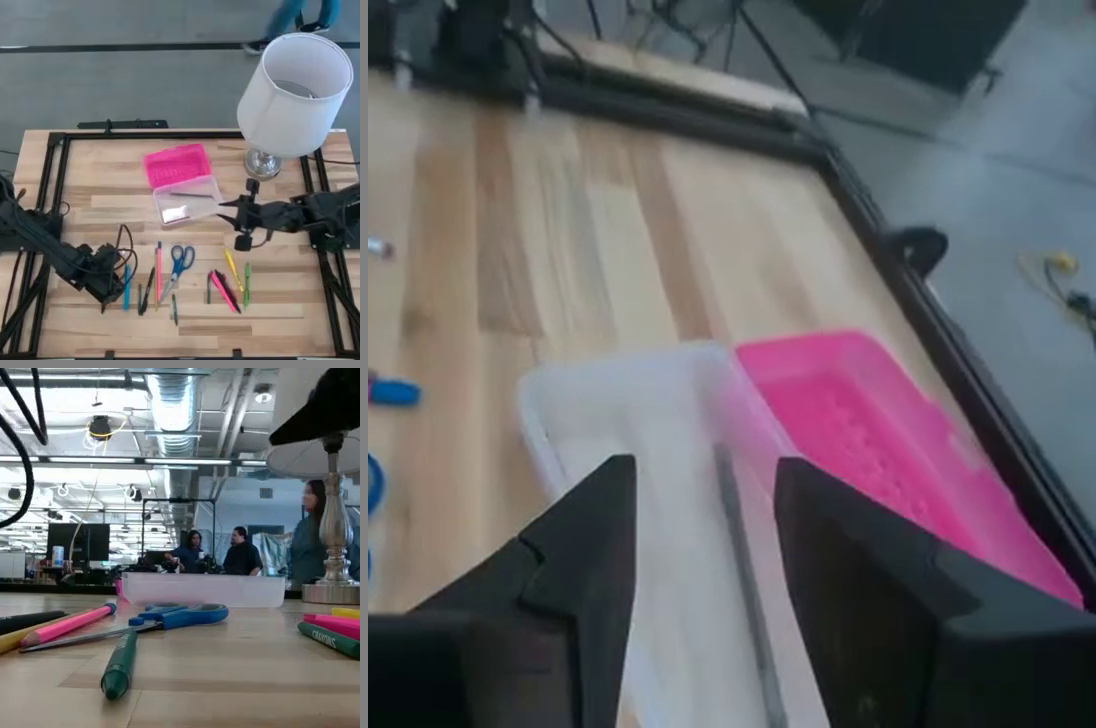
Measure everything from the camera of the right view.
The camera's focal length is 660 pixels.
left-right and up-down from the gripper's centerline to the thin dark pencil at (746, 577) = 4 cm right, 16 cm down.
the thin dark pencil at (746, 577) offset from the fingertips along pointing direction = 18 cm.
